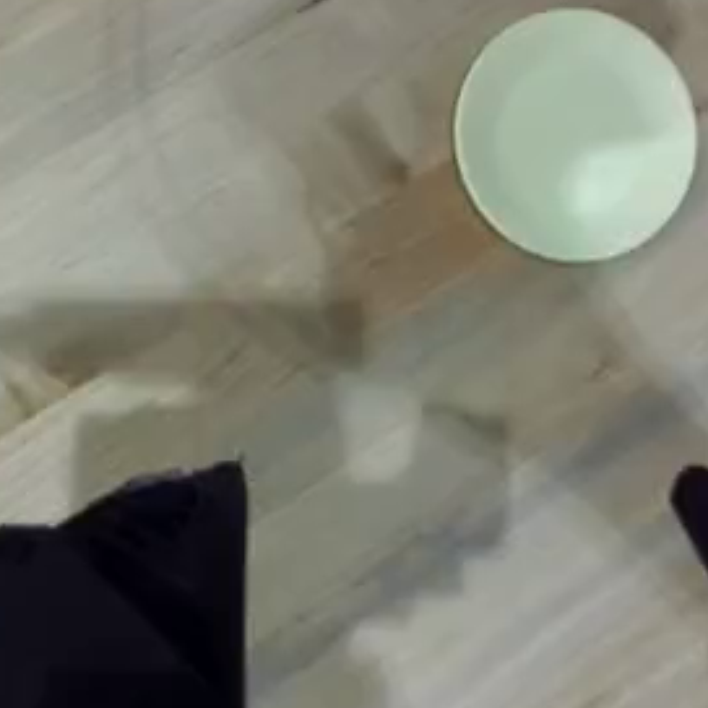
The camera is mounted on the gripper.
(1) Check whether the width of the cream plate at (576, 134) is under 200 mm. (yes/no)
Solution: Yes
